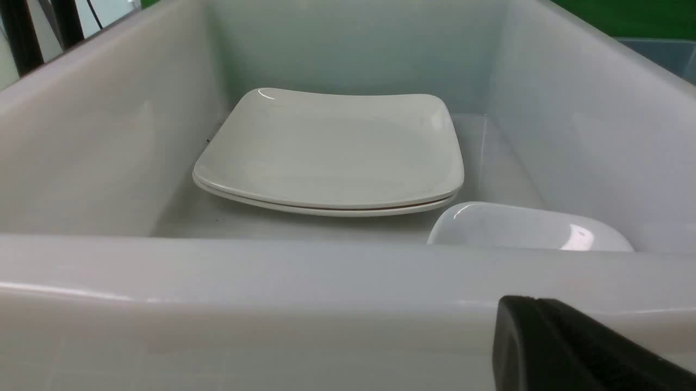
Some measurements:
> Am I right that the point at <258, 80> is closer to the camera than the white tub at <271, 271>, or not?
no
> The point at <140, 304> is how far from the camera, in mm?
144 millimetres
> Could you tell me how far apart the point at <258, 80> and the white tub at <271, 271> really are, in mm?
498 millimetres
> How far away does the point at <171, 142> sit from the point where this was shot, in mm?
434 millimetres
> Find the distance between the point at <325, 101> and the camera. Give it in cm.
56.7 centimetres
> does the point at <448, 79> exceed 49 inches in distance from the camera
no
